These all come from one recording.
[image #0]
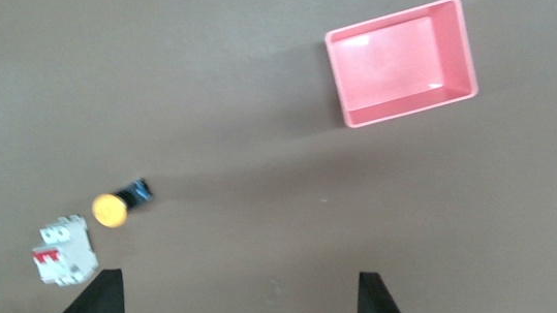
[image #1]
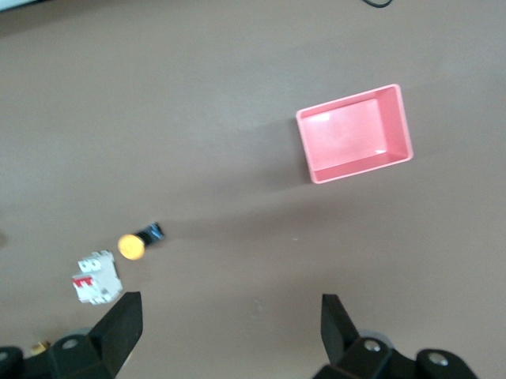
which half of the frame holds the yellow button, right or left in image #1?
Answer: left
